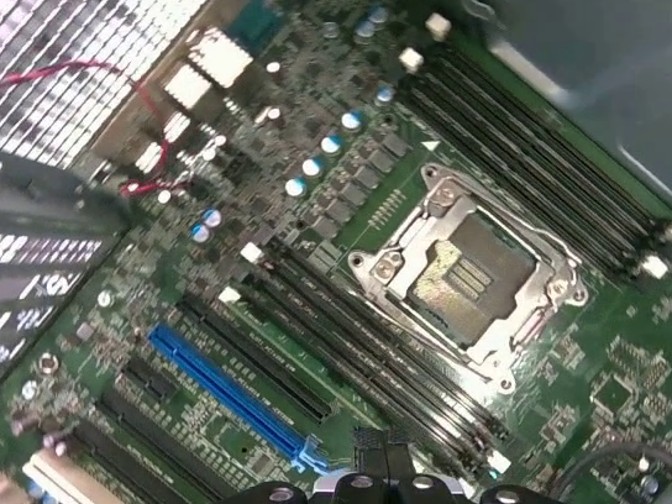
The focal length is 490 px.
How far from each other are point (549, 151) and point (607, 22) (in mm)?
67

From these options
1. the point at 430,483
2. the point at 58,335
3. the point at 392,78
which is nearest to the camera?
the point at 430,483

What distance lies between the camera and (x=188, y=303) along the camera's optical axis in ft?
0.758

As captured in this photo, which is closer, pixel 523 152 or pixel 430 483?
pixel 430 483

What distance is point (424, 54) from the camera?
22.4cm

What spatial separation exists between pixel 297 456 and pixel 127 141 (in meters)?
0.165

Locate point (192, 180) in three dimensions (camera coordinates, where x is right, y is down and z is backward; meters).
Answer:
(-0.065, -0.032, -0.223)

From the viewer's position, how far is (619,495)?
22.9cm

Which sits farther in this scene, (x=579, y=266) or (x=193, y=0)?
(x=579, y=266)

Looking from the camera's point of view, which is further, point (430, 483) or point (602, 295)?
point (602, 295)

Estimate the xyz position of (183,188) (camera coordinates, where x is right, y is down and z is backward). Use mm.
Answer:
(-69, -29, -224)

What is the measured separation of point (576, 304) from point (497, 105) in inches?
4.14

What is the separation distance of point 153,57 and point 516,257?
0.184 m

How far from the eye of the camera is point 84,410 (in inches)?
9.54

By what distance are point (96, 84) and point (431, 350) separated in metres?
0.182

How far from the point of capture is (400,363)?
235mm

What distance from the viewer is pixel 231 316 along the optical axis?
0.240m

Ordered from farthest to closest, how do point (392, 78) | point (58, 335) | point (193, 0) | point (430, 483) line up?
point (58, 335), point (392, 78), point (193, 0), point (430, 483)

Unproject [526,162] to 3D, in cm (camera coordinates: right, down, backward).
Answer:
(9.2, -4.3, -23.2)

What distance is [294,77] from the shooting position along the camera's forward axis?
24.2cm

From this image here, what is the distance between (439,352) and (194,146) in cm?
15.6

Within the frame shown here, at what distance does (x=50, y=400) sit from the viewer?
0.243 meters

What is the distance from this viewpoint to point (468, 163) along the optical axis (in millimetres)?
237
